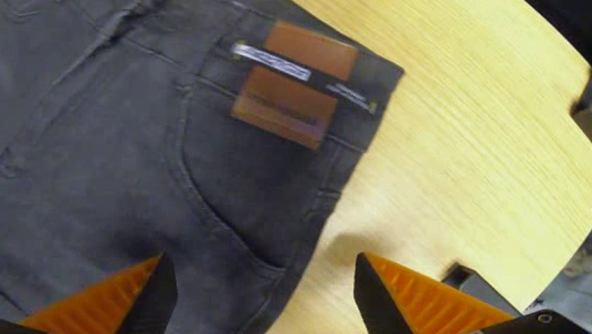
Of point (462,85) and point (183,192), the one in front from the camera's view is point (183,192).
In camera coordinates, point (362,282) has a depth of 145 mm.
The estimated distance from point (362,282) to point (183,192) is 94 mm.
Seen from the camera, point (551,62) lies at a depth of 204 mm.
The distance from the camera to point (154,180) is 162 mm.
